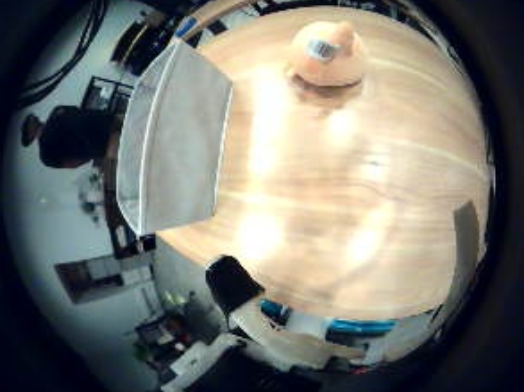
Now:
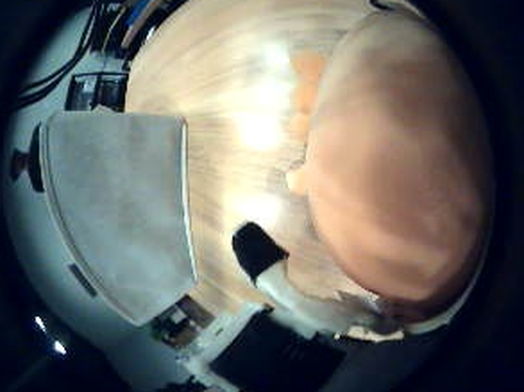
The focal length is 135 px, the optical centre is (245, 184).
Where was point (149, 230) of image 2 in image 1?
[204, 121]
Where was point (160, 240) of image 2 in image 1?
[206, 134]
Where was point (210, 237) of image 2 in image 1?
[240, 139]
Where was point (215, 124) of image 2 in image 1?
[251, 80]
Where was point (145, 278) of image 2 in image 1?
[185, 157]
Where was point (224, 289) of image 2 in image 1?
[245, 195]
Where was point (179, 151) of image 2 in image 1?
[228, 94]
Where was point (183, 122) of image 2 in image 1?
[231, 83]
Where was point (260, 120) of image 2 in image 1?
[272, 75]
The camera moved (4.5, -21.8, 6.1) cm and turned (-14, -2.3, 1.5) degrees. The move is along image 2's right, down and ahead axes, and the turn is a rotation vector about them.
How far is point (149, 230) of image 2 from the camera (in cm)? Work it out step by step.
Same point in image 1: (204, 121)
Lens distortion: too large to triangulate
Depth ≈ 13.4 cm
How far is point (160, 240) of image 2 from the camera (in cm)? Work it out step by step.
Same point in image 1: (206, 134)
Lens distortion: too large to triangulate
Depth ≈ 14.9 cm
